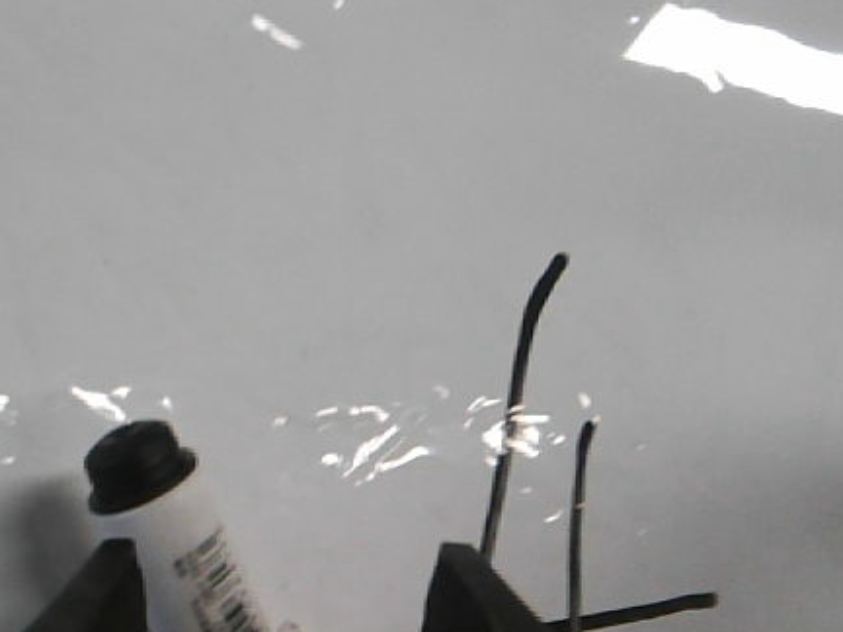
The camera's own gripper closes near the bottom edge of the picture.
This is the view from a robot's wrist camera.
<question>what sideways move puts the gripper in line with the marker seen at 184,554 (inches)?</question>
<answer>0.5 inches left</answer>
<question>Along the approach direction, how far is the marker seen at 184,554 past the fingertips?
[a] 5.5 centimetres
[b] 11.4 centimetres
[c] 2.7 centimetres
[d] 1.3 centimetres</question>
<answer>d</answer>
